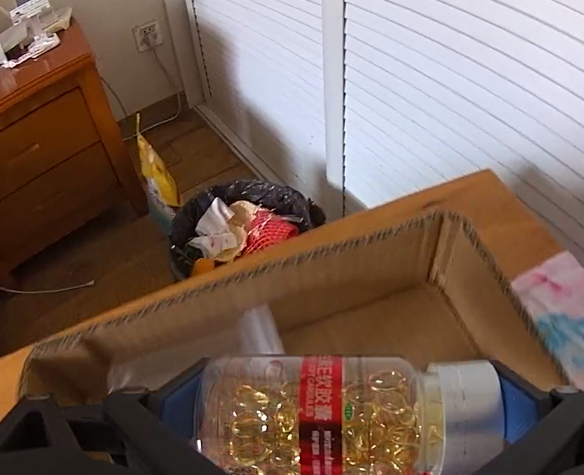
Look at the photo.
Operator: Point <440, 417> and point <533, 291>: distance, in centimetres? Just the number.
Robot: 20.4
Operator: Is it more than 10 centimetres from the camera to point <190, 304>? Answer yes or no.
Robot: yes
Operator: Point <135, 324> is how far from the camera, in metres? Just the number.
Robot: 0.209
